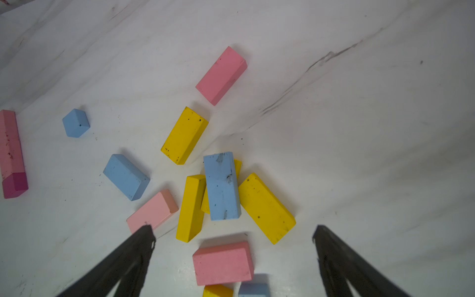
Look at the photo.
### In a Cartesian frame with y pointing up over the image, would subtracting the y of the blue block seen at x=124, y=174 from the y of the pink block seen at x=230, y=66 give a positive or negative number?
positive

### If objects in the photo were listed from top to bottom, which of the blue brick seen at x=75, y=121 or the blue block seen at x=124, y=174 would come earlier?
the blue brick

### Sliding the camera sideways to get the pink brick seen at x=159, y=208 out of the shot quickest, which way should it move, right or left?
right

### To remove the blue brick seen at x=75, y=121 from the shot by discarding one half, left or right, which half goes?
left

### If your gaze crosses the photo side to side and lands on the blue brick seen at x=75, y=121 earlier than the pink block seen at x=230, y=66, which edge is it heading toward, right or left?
right

